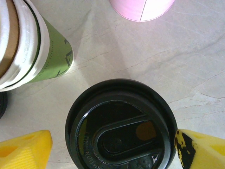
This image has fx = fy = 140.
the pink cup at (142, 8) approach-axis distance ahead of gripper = 12.4 cm.
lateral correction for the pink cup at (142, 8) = Right 3.7 cm.
